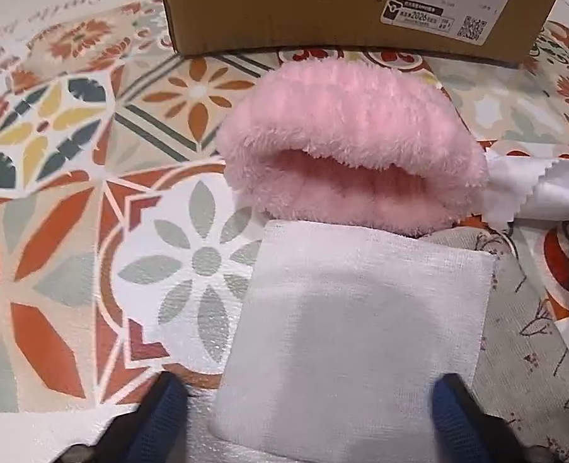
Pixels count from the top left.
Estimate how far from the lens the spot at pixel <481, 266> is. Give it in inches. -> 4.3
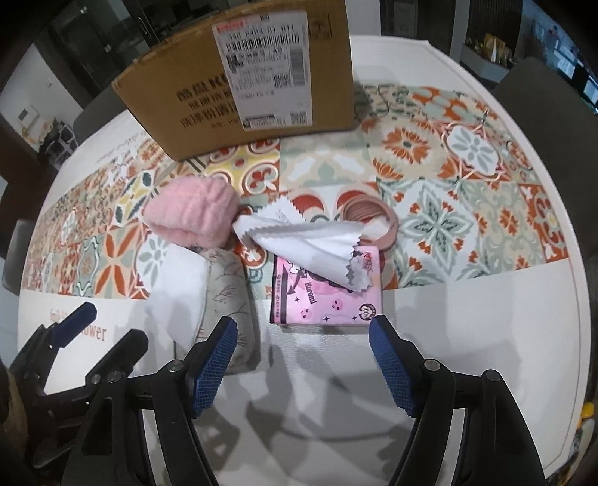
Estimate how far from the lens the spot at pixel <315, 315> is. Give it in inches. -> 5.4
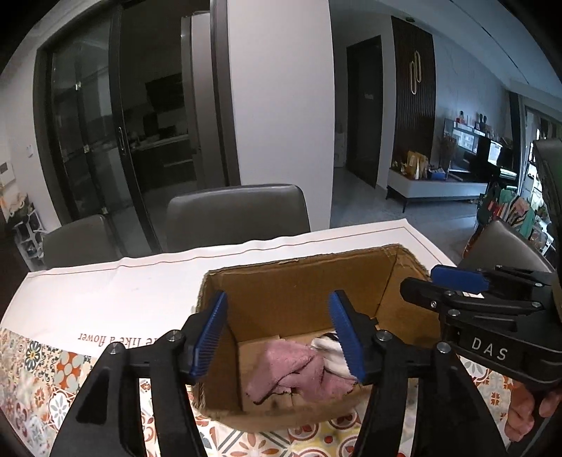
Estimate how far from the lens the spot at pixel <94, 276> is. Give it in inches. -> 16.3
